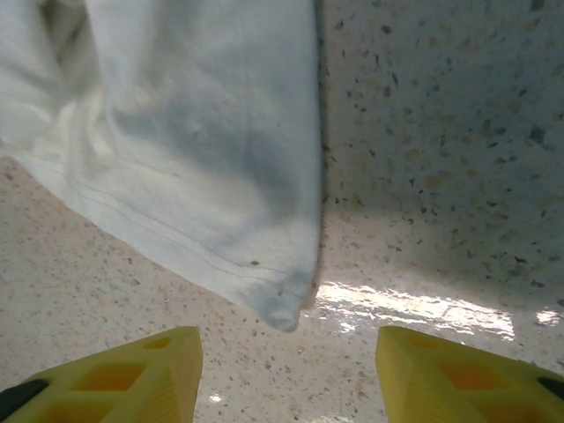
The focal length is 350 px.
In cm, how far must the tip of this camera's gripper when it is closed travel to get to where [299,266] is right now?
3.9

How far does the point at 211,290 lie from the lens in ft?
0.496

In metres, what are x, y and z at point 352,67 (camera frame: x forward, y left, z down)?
(0.101, -0.021, -0.044)

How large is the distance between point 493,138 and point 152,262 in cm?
14.7

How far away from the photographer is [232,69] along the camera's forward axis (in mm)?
119

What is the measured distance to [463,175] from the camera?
97 mm

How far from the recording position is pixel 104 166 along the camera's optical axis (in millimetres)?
161

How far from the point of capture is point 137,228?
6.20 inches

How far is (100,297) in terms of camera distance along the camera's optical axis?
0.636 feet

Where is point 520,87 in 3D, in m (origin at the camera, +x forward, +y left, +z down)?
(0.086, -0.059, -0.032)

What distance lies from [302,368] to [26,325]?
8.65 inches

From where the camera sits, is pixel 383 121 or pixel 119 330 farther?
pixel 119 330

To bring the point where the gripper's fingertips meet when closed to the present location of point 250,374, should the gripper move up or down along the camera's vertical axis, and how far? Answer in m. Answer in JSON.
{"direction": "down", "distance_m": 0.038}

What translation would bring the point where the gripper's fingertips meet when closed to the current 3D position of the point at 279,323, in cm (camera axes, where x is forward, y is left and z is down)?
(4.6, 0.3, 0.9)

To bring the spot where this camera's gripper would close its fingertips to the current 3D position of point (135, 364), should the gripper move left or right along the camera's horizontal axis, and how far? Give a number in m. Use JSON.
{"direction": "left", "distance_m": 0.032}

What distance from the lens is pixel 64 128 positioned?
16.6cm

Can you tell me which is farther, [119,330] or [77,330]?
[77,330]

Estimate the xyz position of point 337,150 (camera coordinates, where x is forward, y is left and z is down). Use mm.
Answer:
(111, -17, -21)

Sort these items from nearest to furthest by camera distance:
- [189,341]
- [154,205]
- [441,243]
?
1. [189,341]
2. [441,243]
3. [154,205]

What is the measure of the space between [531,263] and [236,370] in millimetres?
127

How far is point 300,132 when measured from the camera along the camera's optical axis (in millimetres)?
114

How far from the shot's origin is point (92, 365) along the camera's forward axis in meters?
0.069

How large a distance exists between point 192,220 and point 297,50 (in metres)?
0.079

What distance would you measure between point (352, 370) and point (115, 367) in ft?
0.300

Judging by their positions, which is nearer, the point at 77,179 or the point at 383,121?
the point at 383,121

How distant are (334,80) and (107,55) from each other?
3.05 inches

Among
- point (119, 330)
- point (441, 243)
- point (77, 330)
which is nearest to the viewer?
point (441, 243)
